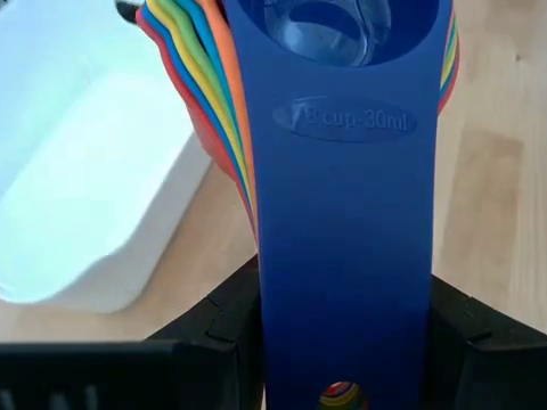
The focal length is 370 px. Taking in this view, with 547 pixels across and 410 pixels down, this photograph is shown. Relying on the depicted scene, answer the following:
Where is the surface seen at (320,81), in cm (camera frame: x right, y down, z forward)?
(0.8, -2.1, 6.4)

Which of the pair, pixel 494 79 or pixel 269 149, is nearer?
pixel 269 149

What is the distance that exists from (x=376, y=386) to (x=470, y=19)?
1.255 ft

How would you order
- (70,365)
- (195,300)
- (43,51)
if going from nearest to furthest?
(70,365) → (195,300) → (43,51)

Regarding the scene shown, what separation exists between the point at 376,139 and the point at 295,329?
0.038m

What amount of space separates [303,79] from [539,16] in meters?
0.407

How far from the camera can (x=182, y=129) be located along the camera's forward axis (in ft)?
0.954

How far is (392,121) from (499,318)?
41 mm

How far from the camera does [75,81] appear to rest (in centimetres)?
29.8

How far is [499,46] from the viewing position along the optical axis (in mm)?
324

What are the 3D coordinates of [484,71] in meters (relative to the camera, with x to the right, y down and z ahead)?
(0.185, -0.117, 0.312)

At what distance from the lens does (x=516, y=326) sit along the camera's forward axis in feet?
0.199

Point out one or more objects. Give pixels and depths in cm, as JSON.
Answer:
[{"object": "blue cup", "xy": [342, 171], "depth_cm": 6.5}]

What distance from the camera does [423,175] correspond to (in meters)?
0.066

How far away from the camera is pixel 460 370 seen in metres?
0.060

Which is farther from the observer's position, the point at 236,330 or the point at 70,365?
the point at 236,330

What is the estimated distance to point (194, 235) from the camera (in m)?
0.254

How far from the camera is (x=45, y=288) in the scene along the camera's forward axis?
0.789 ft
